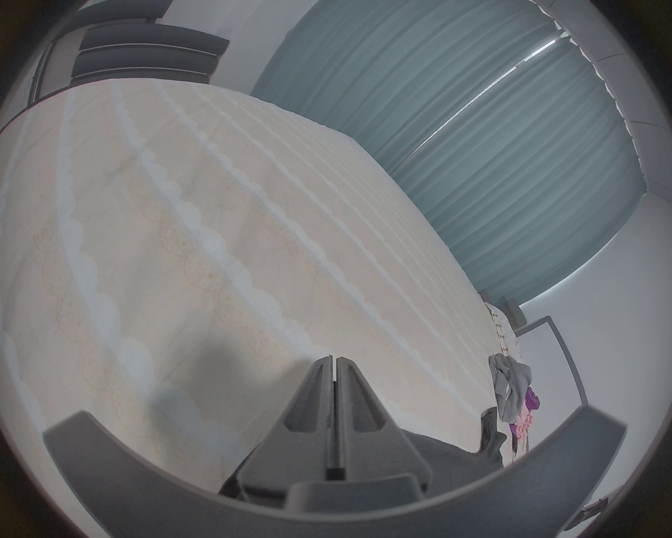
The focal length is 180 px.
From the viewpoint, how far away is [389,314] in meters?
0.206

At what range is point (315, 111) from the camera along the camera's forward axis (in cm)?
117.1

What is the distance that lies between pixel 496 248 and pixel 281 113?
1726 millimetres

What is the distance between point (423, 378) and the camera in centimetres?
18.6

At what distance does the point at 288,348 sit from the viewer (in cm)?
11.1

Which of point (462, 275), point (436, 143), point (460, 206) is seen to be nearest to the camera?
point (462, 275)

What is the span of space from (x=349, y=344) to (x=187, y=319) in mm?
118

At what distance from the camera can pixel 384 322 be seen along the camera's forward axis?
0.192 metres

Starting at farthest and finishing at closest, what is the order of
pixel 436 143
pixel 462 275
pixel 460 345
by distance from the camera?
pixel 436 143 → pixel 462 275 → pixel 460 345

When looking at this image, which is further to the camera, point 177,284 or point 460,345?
point 460,345

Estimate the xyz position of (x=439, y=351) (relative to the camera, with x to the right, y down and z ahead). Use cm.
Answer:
(16.5, 12.9, 24.7)

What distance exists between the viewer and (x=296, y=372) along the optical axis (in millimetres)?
105

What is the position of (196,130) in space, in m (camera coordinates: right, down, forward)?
(-0.168, -0.168, 0.151)

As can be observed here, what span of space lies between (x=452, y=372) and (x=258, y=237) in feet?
1.110

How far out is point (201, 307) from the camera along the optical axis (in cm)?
8.8

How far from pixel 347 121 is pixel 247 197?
55.96 inches

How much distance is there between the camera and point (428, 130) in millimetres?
963

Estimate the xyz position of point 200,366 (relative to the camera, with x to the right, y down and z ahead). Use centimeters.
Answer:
(-6.9, 5.0, 7.3)

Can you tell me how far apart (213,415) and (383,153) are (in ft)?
4.817

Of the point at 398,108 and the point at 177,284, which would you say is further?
the point at 398,108

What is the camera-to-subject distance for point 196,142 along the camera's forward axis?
0.471 feet

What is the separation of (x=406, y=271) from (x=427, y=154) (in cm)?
120.4

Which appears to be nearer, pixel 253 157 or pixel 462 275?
pixel 253 157
